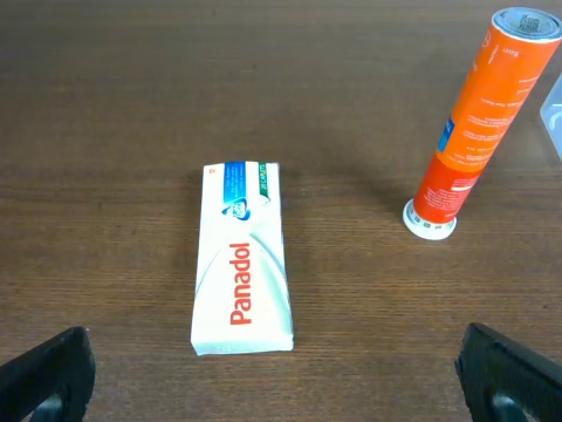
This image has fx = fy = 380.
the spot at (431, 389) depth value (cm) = 19.6
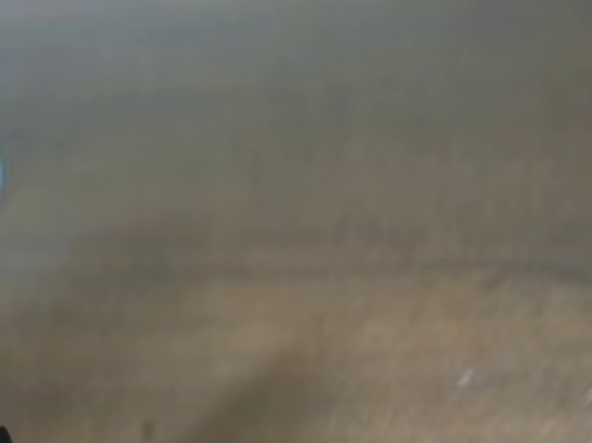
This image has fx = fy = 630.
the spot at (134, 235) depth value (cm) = 32.1
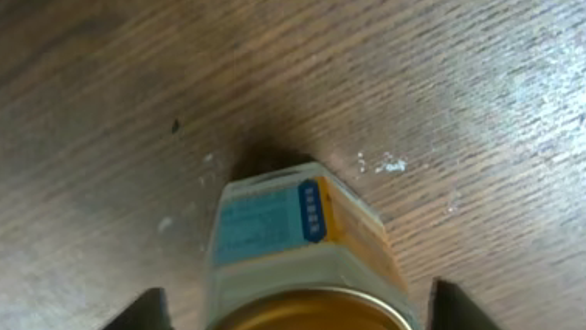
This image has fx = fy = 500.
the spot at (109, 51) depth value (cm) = 10.1
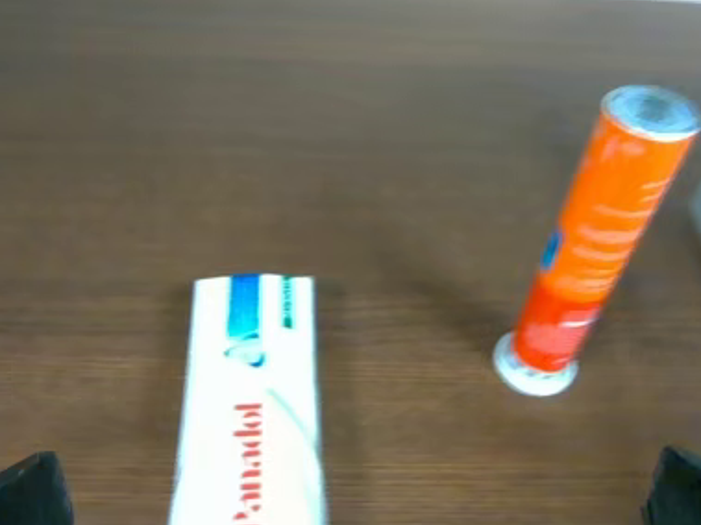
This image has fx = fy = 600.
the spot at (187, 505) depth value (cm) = 20.1
